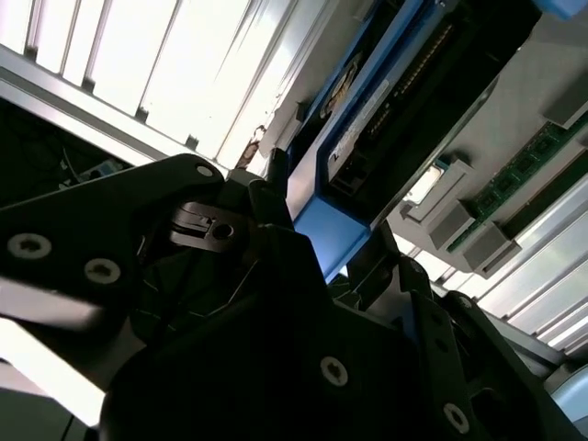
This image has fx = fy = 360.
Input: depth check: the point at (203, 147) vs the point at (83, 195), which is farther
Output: The point at (203, 147).
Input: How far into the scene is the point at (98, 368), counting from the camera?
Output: 6.1 cm.
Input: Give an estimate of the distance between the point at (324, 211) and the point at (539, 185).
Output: 22.7 cm.
